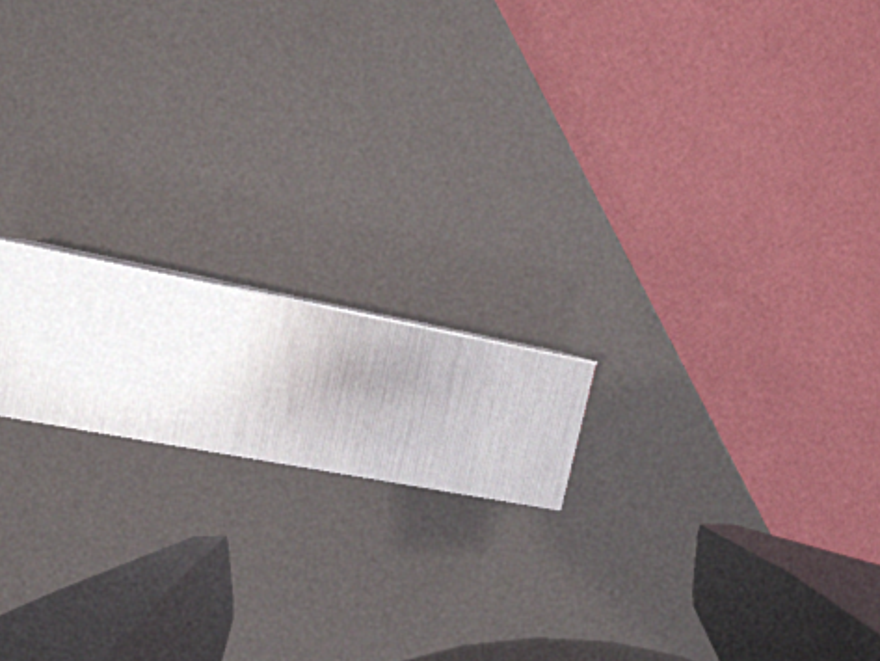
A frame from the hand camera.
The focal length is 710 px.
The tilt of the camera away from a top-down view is 10°.
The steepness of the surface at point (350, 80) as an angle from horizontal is 0°.
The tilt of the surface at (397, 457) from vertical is 90°.
